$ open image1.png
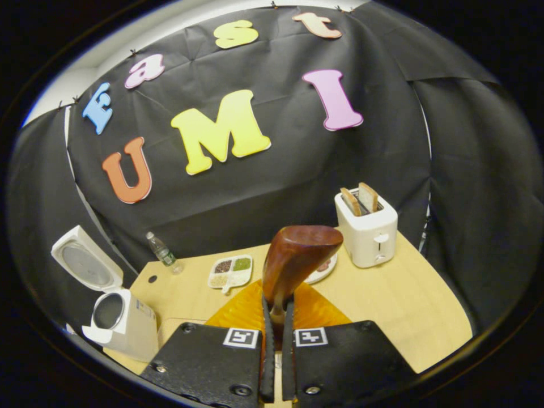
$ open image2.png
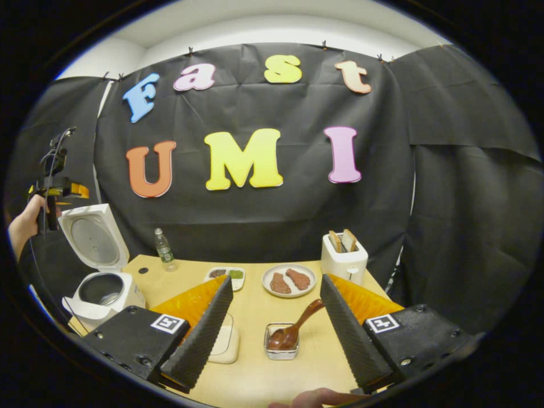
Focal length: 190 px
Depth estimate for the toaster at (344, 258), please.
52 centimetres
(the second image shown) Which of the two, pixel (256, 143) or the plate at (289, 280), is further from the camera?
pixel (256, 143)
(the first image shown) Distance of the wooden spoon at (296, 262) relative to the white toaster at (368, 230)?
36 centimetres
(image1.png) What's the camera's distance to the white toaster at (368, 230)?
37 centimetres
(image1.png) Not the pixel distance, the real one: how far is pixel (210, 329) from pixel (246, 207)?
68 centimetres
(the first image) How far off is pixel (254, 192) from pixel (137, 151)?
60 centimetres
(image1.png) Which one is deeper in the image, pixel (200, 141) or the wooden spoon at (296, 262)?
pixel (200, 141)
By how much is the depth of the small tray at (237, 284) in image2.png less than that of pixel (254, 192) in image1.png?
10 centimetres
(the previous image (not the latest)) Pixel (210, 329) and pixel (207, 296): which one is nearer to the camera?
pixel (210, 329)
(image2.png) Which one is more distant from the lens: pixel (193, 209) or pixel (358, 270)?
pixel (193, 209)
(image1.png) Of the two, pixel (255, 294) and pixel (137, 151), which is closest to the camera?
pixel (255, 294)
